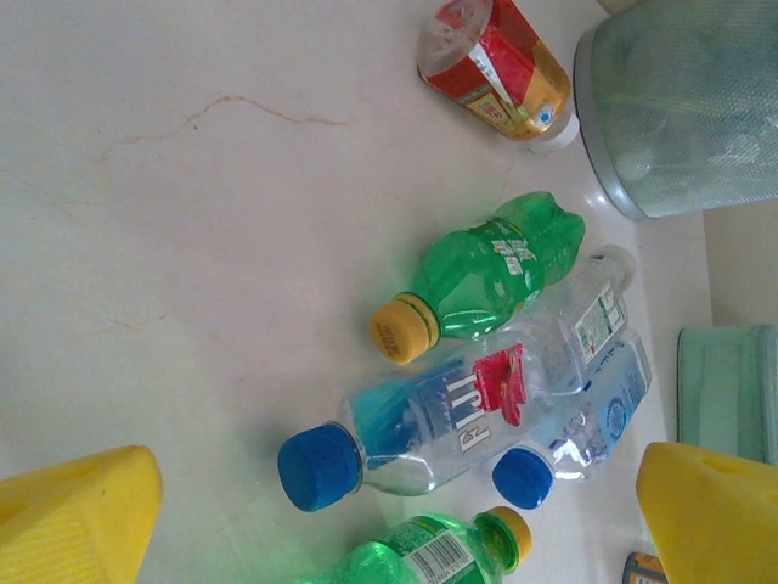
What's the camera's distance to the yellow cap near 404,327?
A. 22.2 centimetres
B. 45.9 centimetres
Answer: A
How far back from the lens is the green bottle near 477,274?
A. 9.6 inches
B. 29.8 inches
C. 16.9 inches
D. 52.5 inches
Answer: A
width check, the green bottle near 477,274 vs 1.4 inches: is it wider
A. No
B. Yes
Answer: B
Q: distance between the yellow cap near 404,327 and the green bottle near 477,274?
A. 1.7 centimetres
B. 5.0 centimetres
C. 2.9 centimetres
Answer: B
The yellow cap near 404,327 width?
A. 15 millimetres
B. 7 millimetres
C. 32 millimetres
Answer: C
